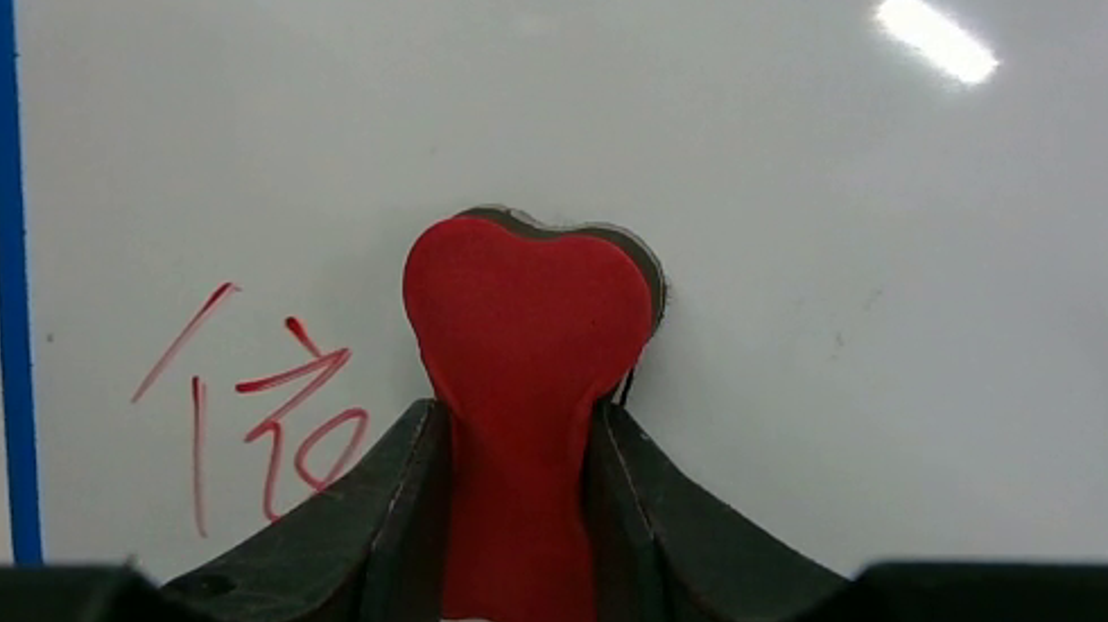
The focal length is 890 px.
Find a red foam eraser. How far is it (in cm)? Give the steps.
Pixel: (532, 317)
Edges: (463, 617), (546, 228)
Size in pixels = √((546 - 463)² + (617 - 228)²) = 398 px
Physical size ≈ 6.5 cm
Distance from the camera = focal length × physical size / size in pixels = 890 × 6.5 / 398 = 14.5 cm
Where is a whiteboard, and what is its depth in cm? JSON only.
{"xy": [340, 1], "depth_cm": 15.5}
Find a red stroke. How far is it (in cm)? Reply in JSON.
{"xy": [224, 290], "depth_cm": 16.8}
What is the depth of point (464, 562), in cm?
14.4
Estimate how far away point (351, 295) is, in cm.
16.6
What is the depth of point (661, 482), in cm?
10.3
